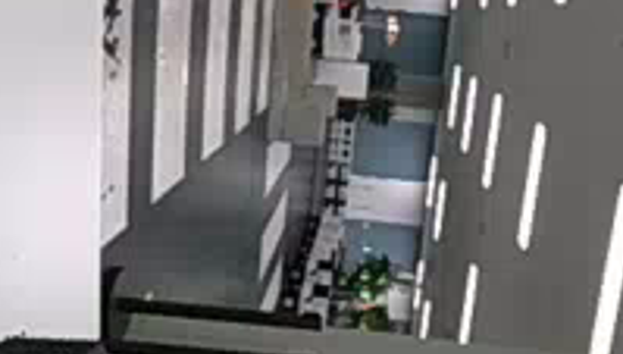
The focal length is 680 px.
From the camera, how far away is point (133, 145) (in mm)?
2958

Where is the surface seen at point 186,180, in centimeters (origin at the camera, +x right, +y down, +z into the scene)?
(-70.7, 1.5, 393.6)

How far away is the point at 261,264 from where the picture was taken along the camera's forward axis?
7411mm

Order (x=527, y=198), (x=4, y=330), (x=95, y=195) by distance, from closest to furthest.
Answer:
(x=4, y=330) → (x=95, y=195) → (x=527, y=198)

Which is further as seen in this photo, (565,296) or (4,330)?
(565,296)

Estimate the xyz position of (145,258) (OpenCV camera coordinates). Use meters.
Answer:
(-0.788, 0.388, 3.320)

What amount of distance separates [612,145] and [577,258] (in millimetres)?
952

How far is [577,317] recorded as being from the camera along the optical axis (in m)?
4.883

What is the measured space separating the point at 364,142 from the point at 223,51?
7.131 meters

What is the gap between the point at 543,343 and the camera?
18.641 ft

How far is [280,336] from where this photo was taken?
3.168 metres

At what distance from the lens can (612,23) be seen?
15.749 ft

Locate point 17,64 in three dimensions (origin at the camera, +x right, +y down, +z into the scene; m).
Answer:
(-0.215, -0.083, 0.508)

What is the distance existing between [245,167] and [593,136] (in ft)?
9.215

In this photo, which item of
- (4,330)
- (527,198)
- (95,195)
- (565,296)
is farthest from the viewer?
(527,198)

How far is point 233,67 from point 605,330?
3051 millimetres

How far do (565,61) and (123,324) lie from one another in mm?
4592

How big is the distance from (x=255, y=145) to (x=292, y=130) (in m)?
0.932

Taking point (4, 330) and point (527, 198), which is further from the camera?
point (527, 198)

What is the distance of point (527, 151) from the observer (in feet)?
22.780

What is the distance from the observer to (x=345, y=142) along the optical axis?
11539mm

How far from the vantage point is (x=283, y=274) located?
961.9cm
